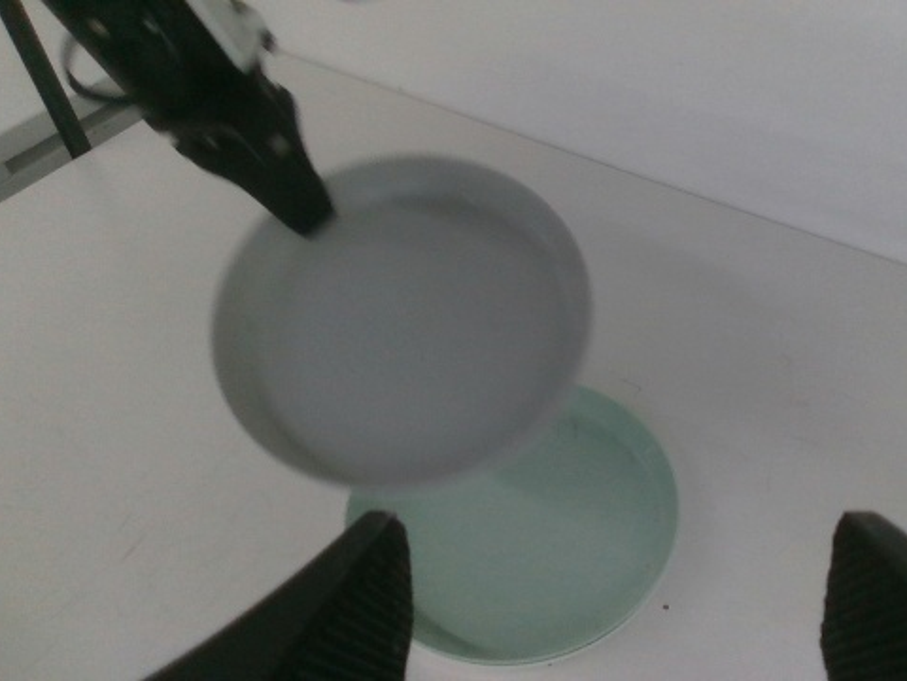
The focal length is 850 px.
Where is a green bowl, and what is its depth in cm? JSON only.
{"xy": [579, 549], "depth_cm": 47.5}
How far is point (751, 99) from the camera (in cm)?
62.9
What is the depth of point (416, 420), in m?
0.420
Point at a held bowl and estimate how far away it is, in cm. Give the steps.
Position in the image: (409, 322)
Endpoints: (215, 362), (588, 281)
Size in the image = √((588 - 215)² + (362 - 281)²) = 382 px
Physical size ≈ 18.8 cm
Distance = focal length · physical size / size in the image = 850 · 18.8 / 382 = 41.8 cm
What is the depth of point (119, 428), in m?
0.546
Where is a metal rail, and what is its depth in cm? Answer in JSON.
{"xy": [50, 142], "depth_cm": 81.1}
